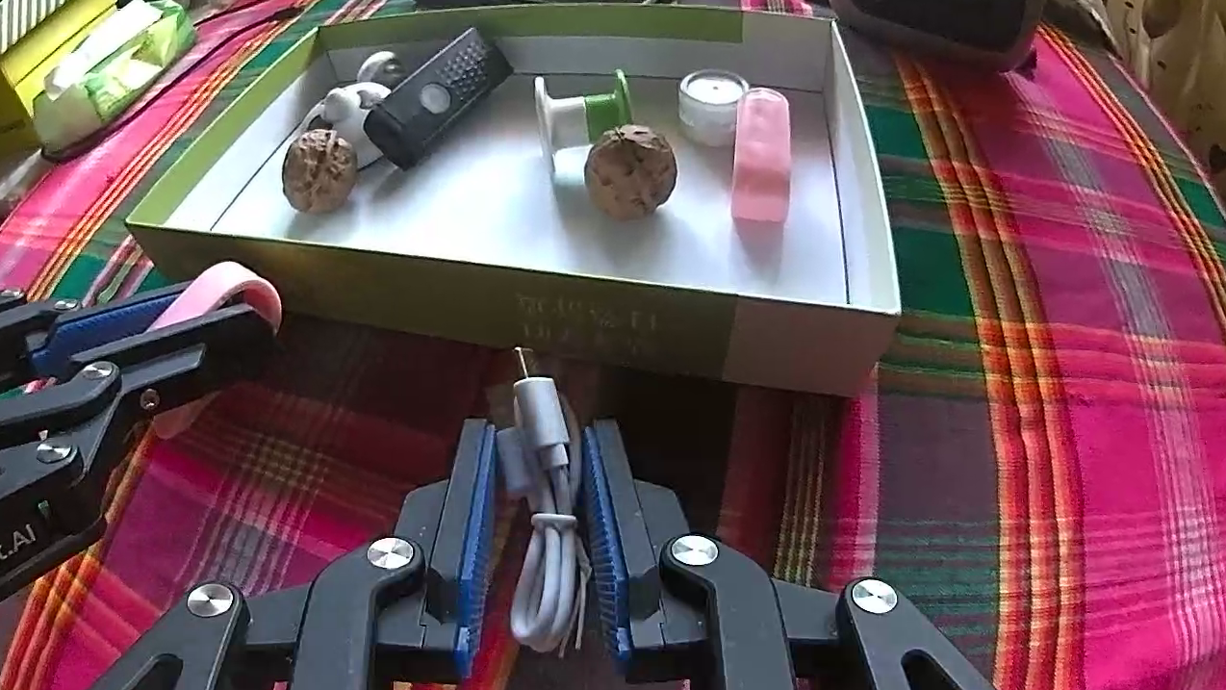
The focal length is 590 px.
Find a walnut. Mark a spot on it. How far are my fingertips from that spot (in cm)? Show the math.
Where the fingertips would meet: at (538, 452), depth ~ 12.9 cm
Walnut: at (630, 166), depth ~ 16.7 cm
Forward = object depth - fingertip depth = 16.7 - 12.9 = 3.8 cm
Right of the fingertips ~ 2.7 cm
Down from the fingertips ~ -7.2 cm
Total distance = sqrt(forward**2 + right**2 + down**2) = sqrt(3.8**2 + 2.7**2 + (-7.2)**2) = 8.6 cm
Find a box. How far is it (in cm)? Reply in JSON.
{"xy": [779, 323], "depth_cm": 12.2}
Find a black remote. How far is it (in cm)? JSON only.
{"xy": [470, 67], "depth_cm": 22.8}
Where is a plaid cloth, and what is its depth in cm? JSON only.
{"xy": [1042, 237], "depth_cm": 15.5}
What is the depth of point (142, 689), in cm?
4.8
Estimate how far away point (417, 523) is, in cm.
8.9
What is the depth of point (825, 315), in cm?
11.6
